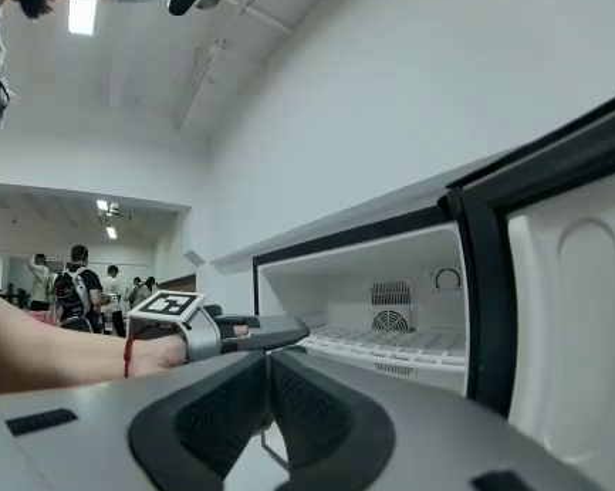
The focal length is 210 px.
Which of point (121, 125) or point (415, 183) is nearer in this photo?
point (415, 183)

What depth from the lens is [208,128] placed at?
7.511 ft

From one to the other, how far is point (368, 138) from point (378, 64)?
0.398 meters

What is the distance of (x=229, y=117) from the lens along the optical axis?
6.795ft

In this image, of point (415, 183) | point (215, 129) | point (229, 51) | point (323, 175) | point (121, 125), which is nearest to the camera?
point (415, 183)

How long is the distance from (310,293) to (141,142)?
8.414 feet

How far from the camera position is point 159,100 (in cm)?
180.1

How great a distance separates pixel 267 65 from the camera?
1.578 m

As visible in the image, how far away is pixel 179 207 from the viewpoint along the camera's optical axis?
7.003 feet

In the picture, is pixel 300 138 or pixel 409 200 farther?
pixel 300 138

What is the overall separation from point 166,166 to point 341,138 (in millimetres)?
2020

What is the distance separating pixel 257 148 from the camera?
1588 mm

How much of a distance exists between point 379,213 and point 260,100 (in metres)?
1.457

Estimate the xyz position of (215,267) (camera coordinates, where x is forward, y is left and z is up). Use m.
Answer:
(2.144, 0.976, -0.236)

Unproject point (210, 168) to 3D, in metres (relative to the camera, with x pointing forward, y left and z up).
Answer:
(2.300, 1.115, 0.933)

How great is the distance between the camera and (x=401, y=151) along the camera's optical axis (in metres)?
0.822

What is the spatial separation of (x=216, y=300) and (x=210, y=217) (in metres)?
0.902

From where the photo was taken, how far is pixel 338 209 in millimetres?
1032

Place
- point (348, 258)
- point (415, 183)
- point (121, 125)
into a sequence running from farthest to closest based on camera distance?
point (121, 125)
point (415, 183)
point (348, 258)

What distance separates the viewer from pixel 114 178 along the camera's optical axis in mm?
1576

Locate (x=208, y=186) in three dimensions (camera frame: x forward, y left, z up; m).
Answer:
(2.324, 1.156, 0.713)

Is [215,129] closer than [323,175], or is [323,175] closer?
[323,175]

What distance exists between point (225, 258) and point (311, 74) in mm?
1629
